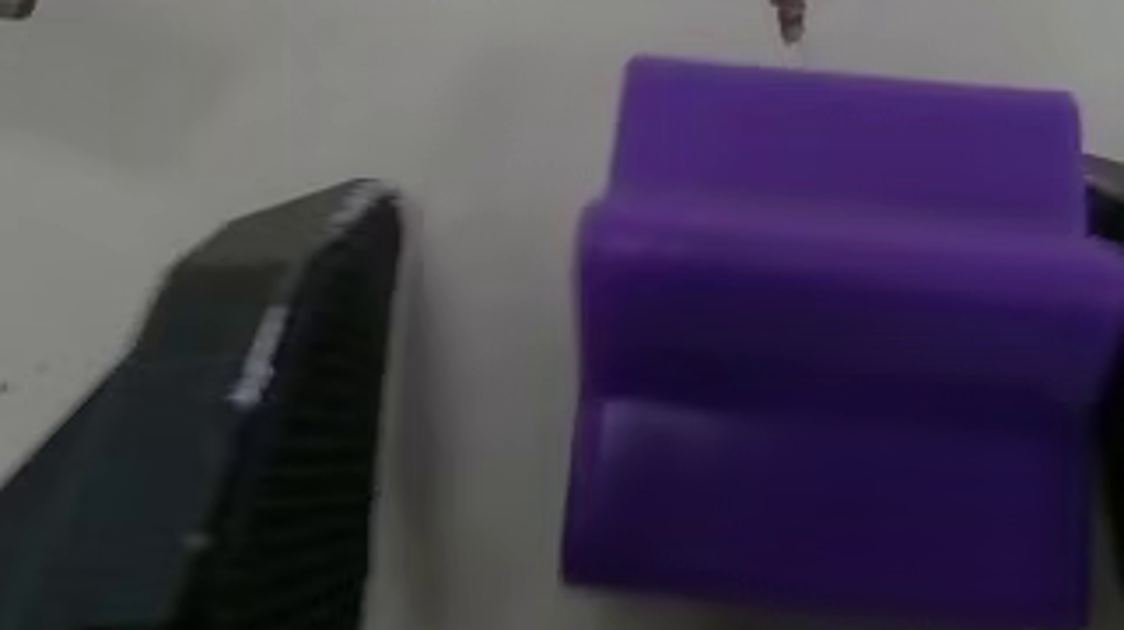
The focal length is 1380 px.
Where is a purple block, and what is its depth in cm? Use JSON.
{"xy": [845, 334], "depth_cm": 8.2}
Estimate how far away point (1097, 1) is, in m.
0.103
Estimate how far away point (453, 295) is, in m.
0.099
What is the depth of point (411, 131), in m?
0.106
